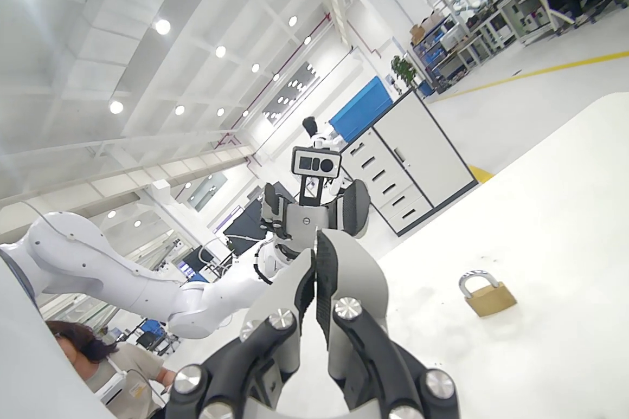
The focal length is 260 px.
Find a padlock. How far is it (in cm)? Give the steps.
Pixel: (487, 292)
Endpoints: (466, 301), (502, 282)
Size in pixels = sqrt((502 - 466)**2 + (301 - 282)**2) = 41 px
Real size ~ 4.3 cm
Distance from the camera = focal length * real size / size in pixels = 260 * 4.3 / 41 = 27.3 cm
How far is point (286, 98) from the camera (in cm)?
572.8
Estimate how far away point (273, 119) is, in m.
5.803
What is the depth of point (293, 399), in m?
0.451
